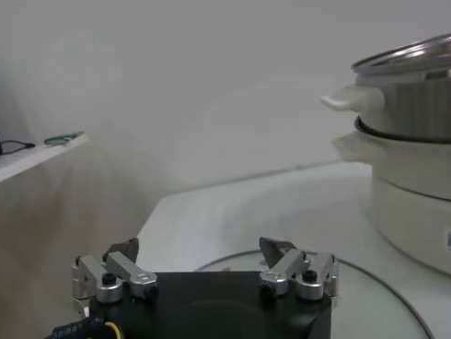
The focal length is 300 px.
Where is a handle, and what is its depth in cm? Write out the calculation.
Pixel: (360, 99)
Edges: (321, 98), (384, 98)
Span in the image = 384 - 321 = 63 px
True span ≈ 6.8 cm
Depth = focal length × true span / span in the image = 300 × 6.8 / 63 = 32.4 cm
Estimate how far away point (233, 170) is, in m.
0.736
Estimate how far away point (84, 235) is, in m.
0.902
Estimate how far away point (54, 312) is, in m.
1.037
